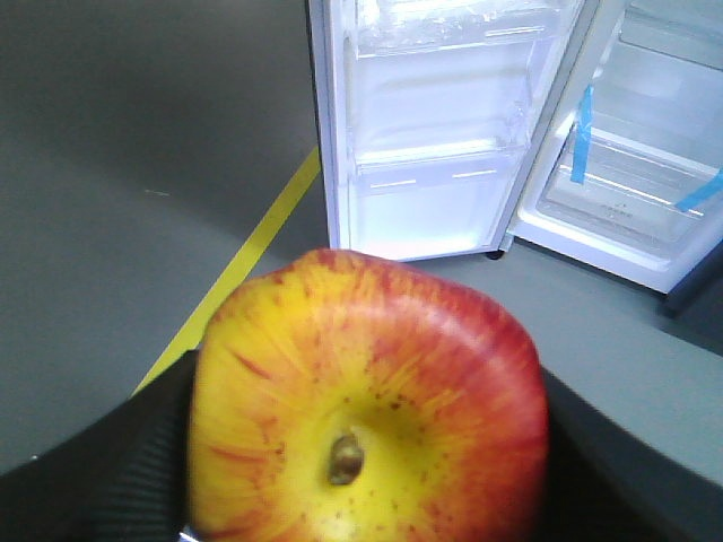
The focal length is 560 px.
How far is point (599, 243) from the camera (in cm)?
125.5
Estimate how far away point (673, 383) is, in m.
1.17
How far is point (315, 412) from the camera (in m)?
0.10
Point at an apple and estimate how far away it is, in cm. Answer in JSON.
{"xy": [369, 405], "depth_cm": 9.8}
